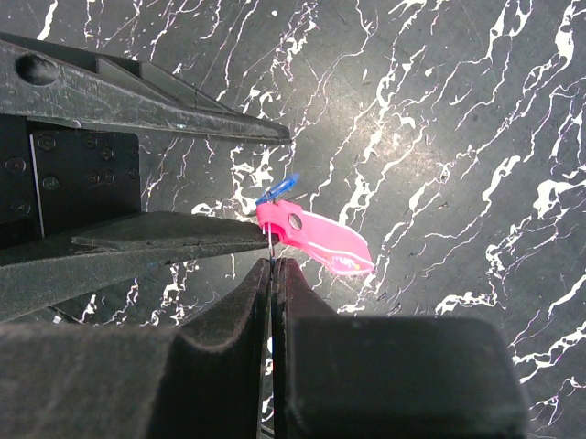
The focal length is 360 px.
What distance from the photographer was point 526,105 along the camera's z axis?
0.340 meters

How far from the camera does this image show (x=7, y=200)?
12.1cm

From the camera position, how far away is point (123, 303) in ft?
1.395

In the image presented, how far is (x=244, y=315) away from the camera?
8.5cm

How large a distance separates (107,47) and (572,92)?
1.477ft

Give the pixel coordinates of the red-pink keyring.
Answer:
(316, 240)

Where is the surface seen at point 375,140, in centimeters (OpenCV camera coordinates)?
(8.2, -8.2, 35.8)

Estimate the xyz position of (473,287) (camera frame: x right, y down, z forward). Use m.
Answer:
(0.196, 0.070, 0.389)

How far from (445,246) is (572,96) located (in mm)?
182

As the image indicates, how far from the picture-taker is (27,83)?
0.100 m

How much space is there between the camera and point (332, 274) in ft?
1.302

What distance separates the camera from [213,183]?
381 millimetres

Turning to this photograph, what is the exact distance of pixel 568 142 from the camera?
345mm

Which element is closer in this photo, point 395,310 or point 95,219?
point 95,219

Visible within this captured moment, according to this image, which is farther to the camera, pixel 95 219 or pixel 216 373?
pixel 95 219

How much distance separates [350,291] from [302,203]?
11.2 cm

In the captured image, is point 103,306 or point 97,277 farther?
point 103,306

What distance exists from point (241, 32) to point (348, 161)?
16.1 centimetres
